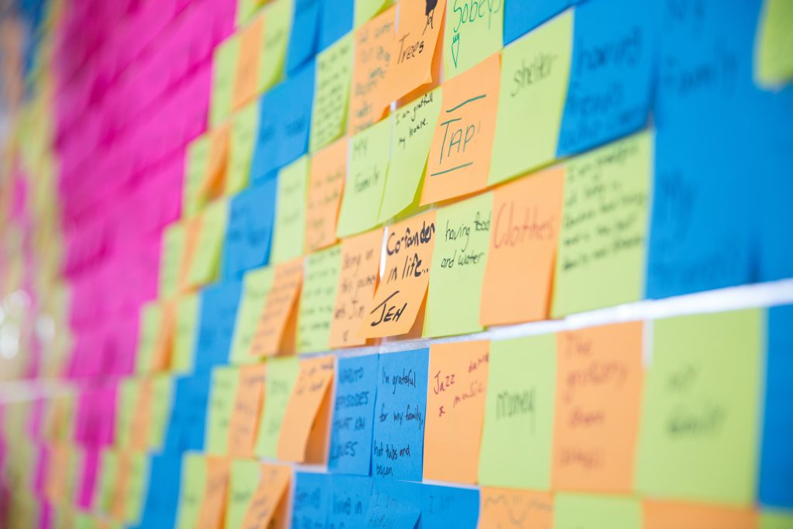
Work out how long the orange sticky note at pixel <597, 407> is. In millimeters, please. That's around 76 millimeters.
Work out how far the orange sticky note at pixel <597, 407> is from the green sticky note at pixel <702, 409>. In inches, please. 2.5 inches or so.
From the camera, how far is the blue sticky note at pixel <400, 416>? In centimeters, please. Around 72.0 centimeters.
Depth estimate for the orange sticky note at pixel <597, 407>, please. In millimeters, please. Approximately 573 millimeters.
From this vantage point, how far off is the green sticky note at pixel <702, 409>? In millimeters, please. Somewhere near 522 millimeters.
